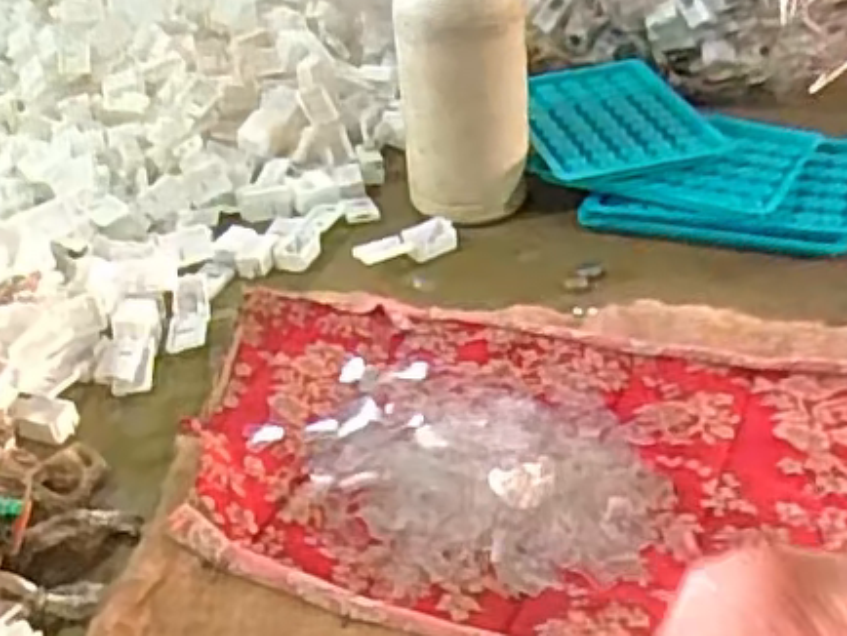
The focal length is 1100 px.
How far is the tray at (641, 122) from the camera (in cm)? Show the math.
Opposite edges: (530, 144), (704, 116)
Real size ~ 10.1 cm
Apparent size = sqrt((704 - 530)**2 + (144 - 116)**2) = 176 px
Depth = focal length * real size / apparent size = 1100 * 10.1 / 176 = 63.1 cm
